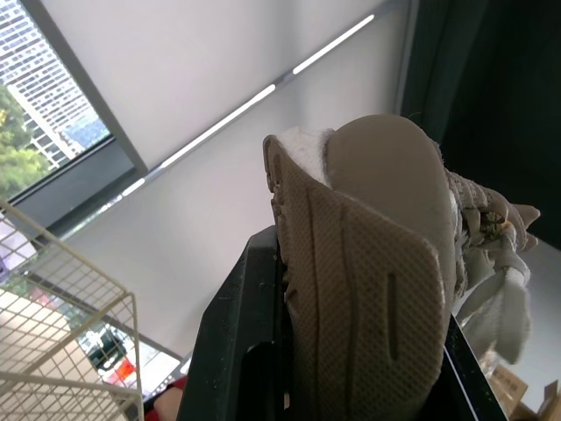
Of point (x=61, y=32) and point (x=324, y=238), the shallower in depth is point (x=324, y=238).
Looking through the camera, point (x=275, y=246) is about 3 inches away.
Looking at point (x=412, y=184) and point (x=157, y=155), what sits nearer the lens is point (x=412, y=184).
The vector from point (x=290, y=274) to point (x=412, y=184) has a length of 1 inch.
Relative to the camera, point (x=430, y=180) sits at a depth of 3 inches.
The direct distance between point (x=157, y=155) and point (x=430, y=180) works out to 45 inches.
